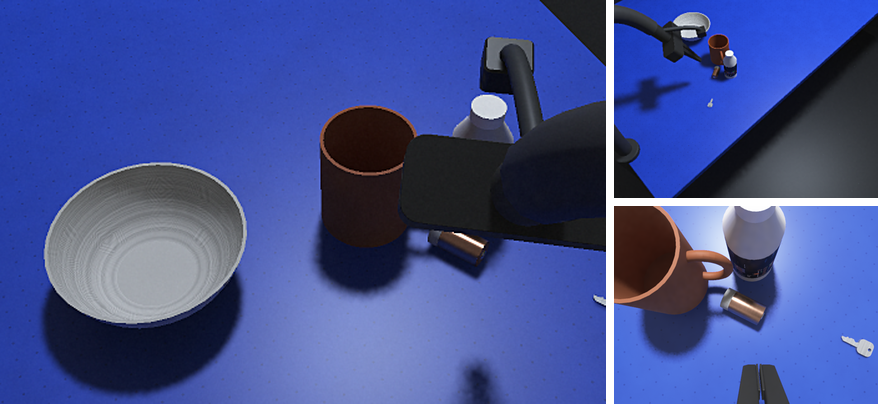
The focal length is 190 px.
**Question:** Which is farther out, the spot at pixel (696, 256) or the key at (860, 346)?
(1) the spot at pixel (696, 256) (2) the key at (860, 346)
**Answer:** (2)

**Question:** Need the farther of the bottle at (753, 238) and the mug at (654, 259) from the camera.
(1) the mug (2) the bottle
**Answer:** (1)

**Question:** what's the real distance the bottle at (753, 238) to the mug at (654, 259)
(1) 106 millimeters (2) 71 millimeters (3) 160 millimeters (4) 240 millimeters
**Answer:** (3)

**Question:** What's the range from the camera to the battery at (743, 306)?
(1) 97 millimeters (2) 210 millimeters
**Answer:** (2)

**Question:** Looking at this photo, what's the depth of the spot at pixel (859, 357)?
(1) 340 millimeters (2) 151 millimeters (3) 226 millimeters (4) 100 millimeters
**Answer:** (3)

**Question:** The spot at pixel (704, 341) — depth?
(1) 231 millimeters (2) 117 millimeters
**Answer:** (1)

